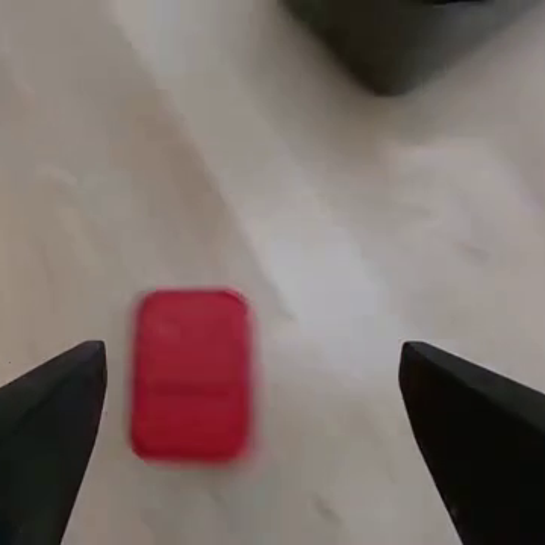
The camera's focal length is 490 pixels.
Question: Forward gap along the gripper's pointing direction between gripper tips and the dark bin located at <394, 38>? Tell me briefly.
Answer: Approx. 16.1cm.

Question: I need to center on the dark bin. Shift left or right? Tell me briefly.
Answer: For the dark bin, it's right.

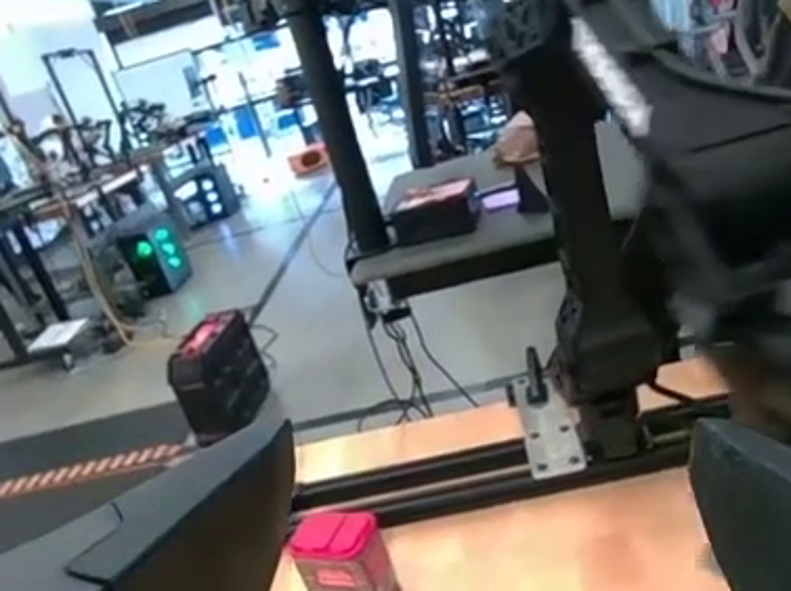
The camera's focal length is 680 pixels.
Question: Forward gap along the gripper's pointing direction between gripper tips and the red container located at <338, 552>? Tell me briefly.
Answer: Approx. 33.3cm.

Question: I need to center on the red container. Shift left or right? Tell me briefly.
Answer: For the red container, it's left.

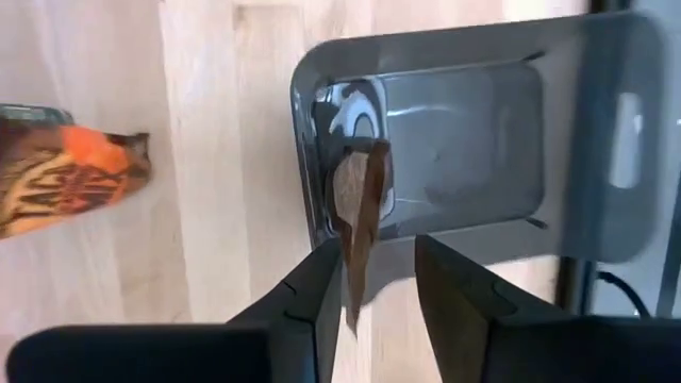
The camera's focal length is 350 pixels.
Question: Forward gap along the gripper's pointing direction between gripper tips and the brown packet located at <75, 168>? Tell me briefly.
Answer: Approx. 6.5cm.

Question: I need to center on the brown packet located at <75, 168>. Shift left or right? Tell me briefly.
Answer: For the brown packet located at <75, 168>, it's left.

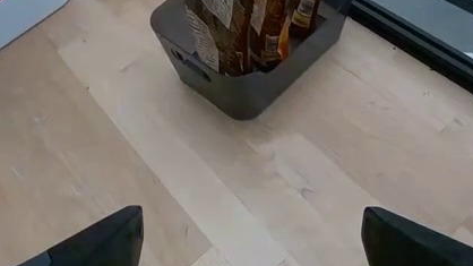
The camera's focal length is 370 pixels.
Question: Forward gap along the gripper's pointing direction between gripper tips and the dark bin located at <242, 94>? Tell me briefly.
Answer: Approx. 25.0cm.

